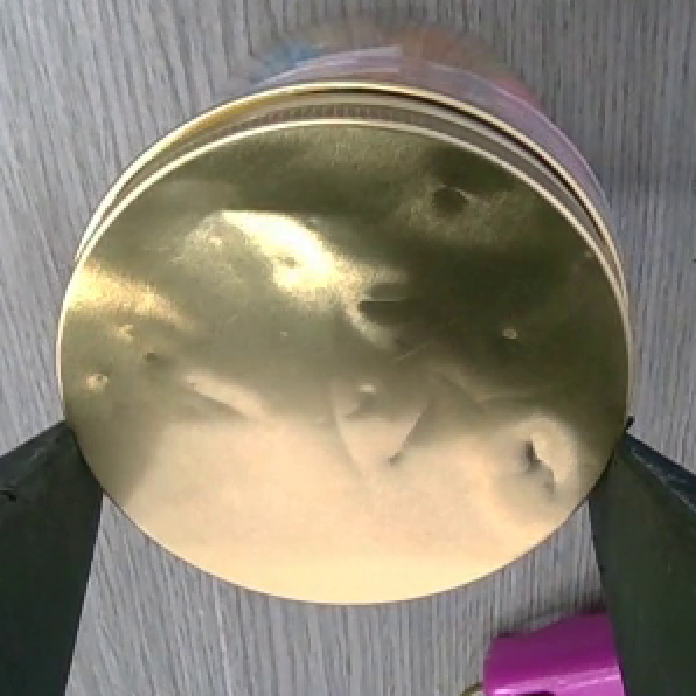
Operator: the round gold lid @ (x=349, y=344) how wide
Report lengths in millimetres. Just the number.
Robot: 78
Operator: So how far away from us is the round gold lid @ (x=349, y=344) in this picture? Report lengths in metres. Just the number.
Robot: 0.124
